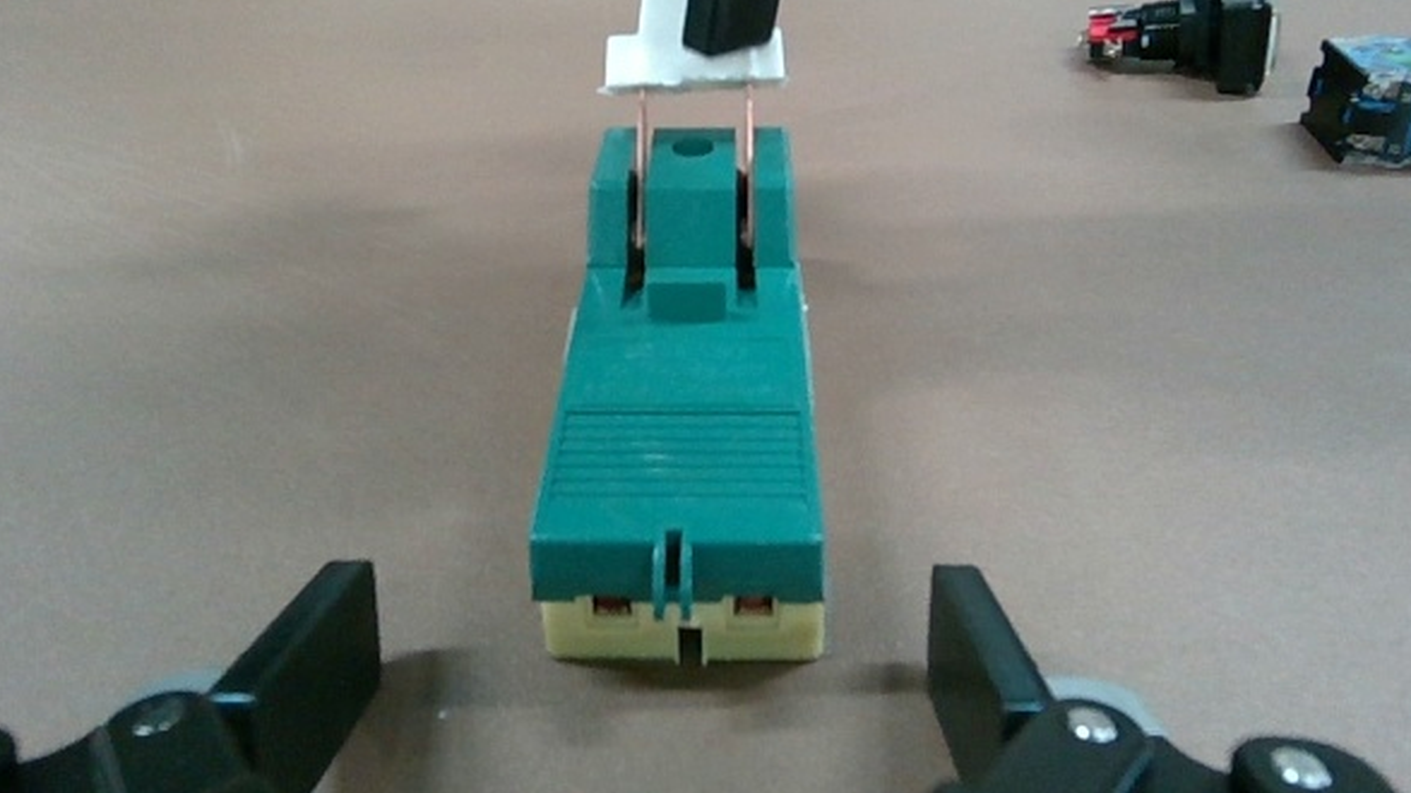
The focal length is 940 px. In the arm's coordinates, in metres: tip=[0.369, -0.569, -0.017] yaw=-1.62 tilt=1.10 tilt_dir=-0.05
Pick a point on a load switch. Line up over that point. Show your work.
Load switch: pixel (683, 404)
Going straight down, the gripper lands at: (650, 619)
Offset right in the image ≈ 0.007 m
Offset up in the image ≈ 0.013 m
Image right, in the arm's axes = (cos(yaw), sin(yaw)) = (cos(-1.62), sin(-1.62)) = (-0.049, -0.999)
Image up, in the arm's axes = (-sin(yaw), cos(yaw)) = (0.999, -0.049)
Move = offset right × image right + offset up × image up = 0.007 × (-0.049, -0.999) + 0.013 × (0.999, -0.049) = (0.013, -0.008) m
Goal = tip + move = (0.369, -0.569) + (0.013, -0.008) = (0.382, -0.577) m
Distance to move = √(0.013² + (-0.008)²) = 0.015 m
Lined up already (within 0.02 m)? 0.015 < 0.02, so yes
